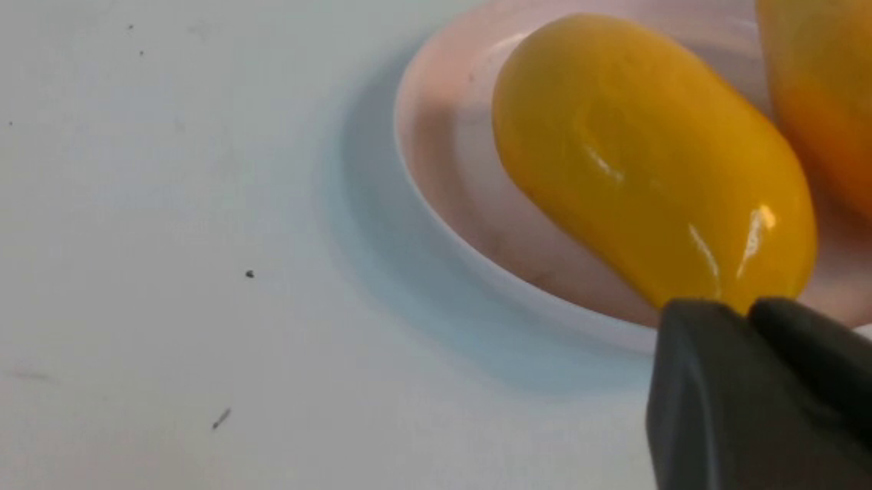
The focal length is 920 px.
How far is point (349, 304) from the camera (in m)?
0.279
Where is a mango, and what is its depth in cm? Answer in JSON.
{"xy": [645, 155], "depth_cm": 24.2}
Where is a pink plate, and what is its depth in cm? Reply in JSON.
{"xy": [495, 228], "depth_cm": 29.9}
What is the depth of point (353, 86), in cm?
35.8
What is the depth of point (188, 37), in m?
0.391
